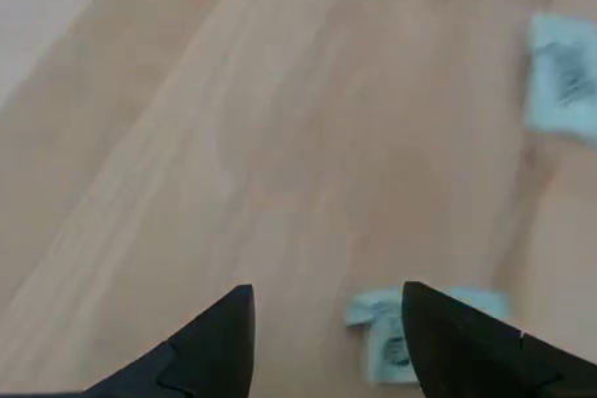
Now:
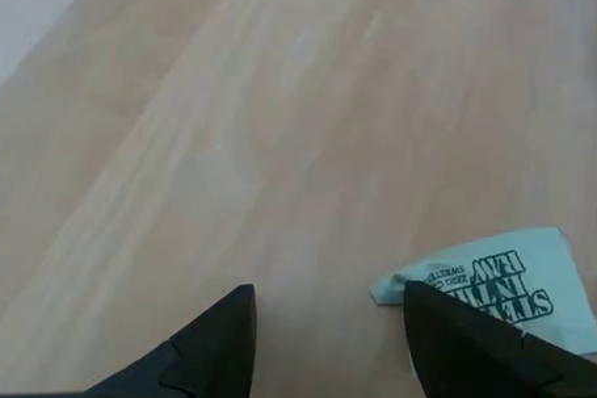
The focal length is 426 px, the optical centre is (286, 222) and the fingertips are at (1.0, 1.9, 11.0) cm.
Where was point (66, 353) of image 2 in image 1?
[61, 352]
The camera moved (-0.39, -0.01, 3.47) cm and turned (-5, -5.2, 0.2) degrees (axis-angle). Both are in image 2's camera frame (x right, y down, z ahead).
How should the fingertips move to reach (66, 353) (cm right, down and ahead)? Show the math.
In image 1: (61, 352)
Lens distortion: small
Corrected for the turn = (61, 352) rotated by (5, 5.2, -0.2) degrees = (113, 309)
Shift in x = 113 - 66 = 47 px
Pixels from centre = 113 - 286 = -173 px
Depth = (focal length × move right - pixels from centre × move ahead) / shift = (426 × (-0.39) - (-173) × 3.47) / 47 = (-166.14 - (-600.31)) / 47 = 434.17 / 47 = 9.2 cm
Right of the camera = (x - centre x) × depth / focal length = (66 - 286) × 9.2 / 426 = -4.8 cm
Down from the camera = (y - centre y) × depth / focal length = (353 - 222) × 9.2 / 426 = 2.8 cm
From the fingertips = (right, down, depth) - fingertips = (-4.8, 2.8, 9.2) - (1.0, 1.9, 11.0) = (-5.8, 0.9, -1.8) cm
Would closing now pinch that exact spot? no
